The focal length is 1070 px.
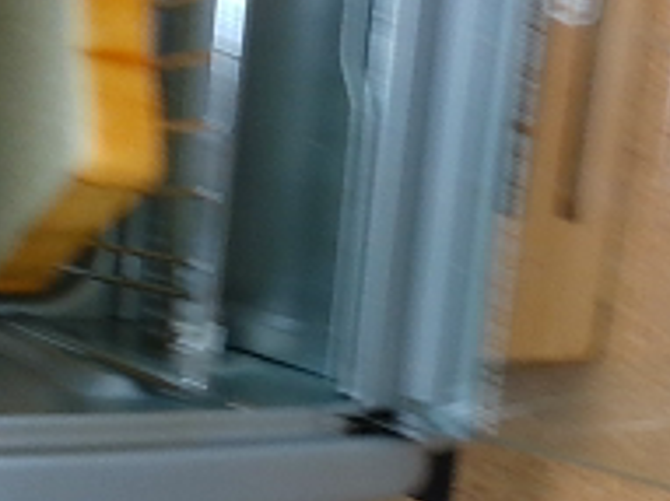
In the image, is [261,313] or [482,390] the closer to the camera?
[482,390]

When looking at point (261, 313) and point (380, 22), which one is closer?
point (380, 22)

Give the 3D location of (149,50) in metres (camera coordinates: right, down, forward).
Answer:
(-0.052, -0.056, 0.308)

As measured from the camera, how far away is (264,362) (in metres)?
0.362

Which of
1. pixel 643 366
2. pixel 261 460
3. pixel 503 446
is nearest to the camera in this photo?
pixel 261 460

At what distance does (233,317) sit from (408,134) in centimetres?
11.8

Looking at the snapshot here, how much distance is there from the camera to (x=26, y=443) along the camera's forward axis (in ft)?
0.839

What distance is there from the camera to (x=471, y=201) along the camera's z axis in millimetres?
286

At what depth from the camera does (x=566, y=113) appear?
302mm

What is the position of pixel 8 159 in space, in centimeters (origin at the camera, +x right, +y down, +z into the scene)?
(-10.2, -2.8, 34.7)

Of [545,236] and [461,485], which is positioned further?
[461,485]

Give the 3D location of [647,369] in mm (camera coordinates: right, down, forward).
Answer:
(93, 36, 315)

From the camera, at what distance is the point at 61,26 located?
31.4 cm

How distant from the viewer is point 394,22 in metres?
0.294

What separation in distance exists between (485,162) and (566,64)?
39 millimetres

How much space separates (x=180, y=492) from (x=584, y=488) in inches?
5.43

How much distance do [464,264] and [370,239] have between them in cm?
2.7

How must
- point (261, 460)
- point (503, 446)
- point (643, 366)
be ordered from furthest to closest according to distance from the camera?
point (503, 446) → point (643, 366) → point (261, 460)

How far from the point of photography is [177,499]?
26.4 cm

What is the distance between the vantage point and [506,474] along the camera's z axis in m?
0.368

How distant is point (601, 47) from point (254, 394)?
0.479 ft

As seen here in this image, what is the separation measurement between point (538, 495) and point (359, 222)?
12.3 centimetres

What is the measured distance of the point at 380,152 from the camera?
0.293 m
